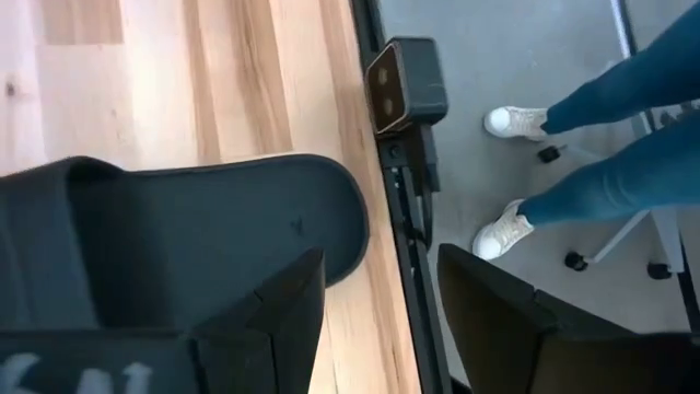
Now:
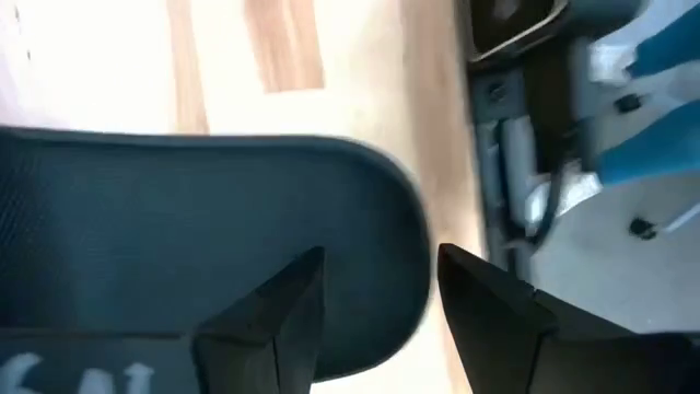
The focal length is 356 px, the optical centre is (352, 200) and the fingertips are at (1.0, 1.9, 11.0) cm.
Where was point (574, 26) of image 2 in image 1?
[417, 119]
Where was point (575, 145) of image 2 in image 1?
[430, 179]
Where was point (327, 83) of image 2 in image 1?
[293, 146]
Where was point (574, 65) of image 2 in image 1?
[424, 138]
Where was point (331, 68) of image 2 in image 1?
[296, 137]
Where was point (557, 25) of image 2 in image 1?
[410, 117]
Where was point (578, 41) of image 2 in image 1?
[422, 126]
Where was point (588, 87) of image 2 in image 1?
[431, 148]
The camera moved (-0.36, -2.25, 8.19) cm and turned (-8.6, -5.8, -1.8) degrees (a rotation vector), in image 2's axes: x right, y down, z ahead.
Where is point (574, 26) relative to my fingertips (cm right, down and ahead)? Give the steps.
In image 1: (417, 119)
Lens distortion: small
Without the rotation = (417, 119) rotated by (8.6, 5.8, 1.8) degrees = (463, 60)
Parallax in x = 463 - 574 = -111 px
Pixels from centre = 463 - 352 = 111 px
Depth = (focal length × move right - pixels from centre × move ahead) / parallax = (356 × (-0.36) - 111 × 8.19) / (-111) = (-128.16 - 909.09) / (-111) = -1037.25 / (-111) = 9.3 cm
Right of the camera ≈ 6.0 cm
Down from the camera ≈ -4.6 cm
From the fingertips = (right, down, depth) - fingertips = (6.0, -4.6, 9.3) - (1.0, 1.9, 11.0) = (5.0, -6.5, -1.7) cm
Between the fingers? no
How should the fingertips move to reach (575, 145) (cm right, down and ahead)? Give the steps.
In image 1: (430, 179)
Lens distortion: small
Without the rotation = (430, 179) rotated by (8.6, 5.8, 1.8) degrees = (472, 126)
Parallax in x = 472 - 575 = -103 px
Pixels from centre = 472 - 352 = 120 px
Depth = (focal length × move right - pixels from centre × move ahead) / parallax = (356 × (-0.36) - 120 × 8.19) / (-103) = (-128.16 - 982.8) / (-103) = -1110.96 / (-103) = 10.8 cm
Right of the camera = (x - centre x) × depth / focal length = (575 - 352) × 10.8 / 356 = 6.8 cm
Down from the camera = (y - centre y) × depth / focal length = (145 - 200) × 10.8 / 356 = -1.7 cm
From the fingertips = (right, down, depth) - fingertips = (6.8, -1.7, 10.8) - (1.0, 1.9, 11.0) = (5.8, -3.6, -0.2) cm
Between the fingers? no
